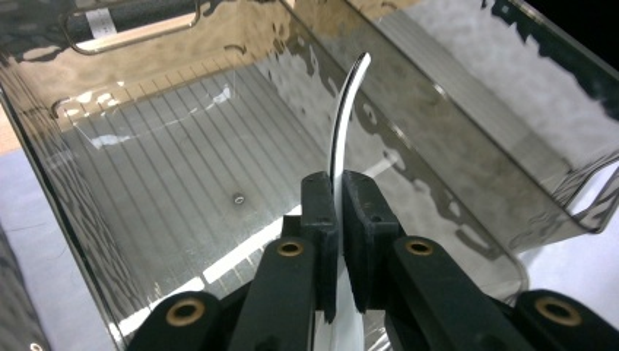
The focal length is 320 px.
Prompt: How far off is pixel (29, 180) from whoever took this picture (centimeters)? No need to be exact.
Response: The camera is 19 cm from pixel (29, 180).

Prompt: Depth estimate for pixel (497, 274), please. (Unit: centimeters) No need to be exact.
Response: Estimated at 16 cm.

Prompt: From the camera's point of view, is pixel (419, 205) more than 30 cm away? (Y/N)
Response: N

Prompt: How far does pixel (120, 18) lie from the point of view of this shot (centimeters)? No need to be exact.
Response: That's 20 cm.

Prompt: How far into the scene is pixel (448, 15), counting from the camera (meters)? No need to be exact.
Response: Around 0.31 m.

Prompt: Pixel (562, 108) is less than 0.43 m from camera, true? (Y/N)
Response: Y

